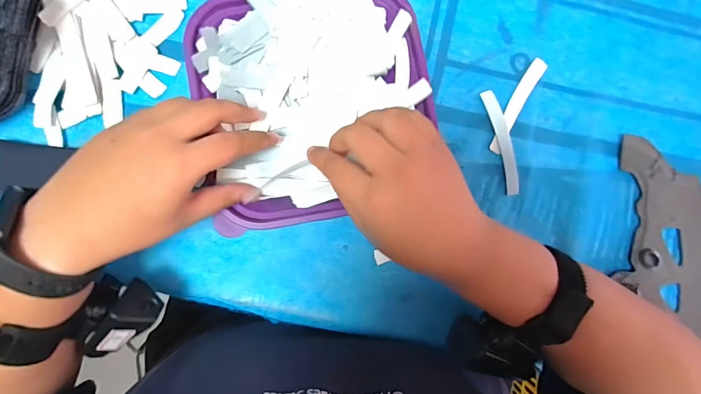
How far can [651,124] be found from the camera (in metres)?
0.37

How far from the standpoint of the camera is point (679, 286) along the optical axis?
1.219ft

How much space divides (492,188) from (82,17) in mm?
377

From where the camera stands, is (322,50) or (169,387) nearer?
(169,387)

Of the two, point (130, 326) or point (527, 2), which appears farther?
point (527, 2)

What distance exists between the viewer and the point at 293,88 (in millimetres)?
307

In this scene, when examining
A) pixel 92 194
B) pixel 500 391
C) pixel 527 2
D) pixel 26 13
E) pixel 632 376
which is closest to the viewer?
pixel 92 194

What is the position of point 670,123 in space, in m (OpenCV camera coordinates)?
(0.323, -0.075, 0.377)

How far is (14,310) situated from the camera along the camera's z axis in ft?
0.71

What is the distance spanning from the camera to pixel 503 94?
1.159 feet

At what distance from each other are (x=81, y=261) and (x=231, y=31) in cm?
19.3

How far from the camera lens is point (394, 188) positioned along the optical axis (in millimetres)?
214

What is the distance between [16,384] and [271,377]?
0.17 meters

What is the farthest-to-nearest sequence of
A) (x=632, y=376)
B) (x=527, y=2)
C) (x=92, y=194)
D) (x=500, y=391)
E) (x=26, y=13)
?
1. (x=500, y=391)
2. (x=527, y=2)
3. (x=26, y=13)
4. (x=632, y=376)
5. (x=92, y=194)

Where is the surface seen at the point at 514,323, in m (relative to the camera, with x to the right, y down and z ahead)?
(0.109, 0.084, 0.252)

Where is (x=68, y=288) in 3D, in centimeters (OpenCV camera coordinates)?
(-16.0, 5.2, 21.4)

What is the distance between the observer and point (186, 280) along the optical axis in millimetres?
311

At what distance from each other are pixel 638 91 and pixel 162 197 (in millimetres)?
441

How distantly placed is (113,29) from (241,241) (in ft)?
0.67

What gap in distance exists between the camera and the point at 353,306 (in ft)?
1.09

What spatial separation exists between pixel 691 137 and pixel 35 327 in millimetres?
577

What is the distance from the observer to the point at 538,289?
0.24m

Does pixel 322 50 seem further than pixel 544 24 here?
No
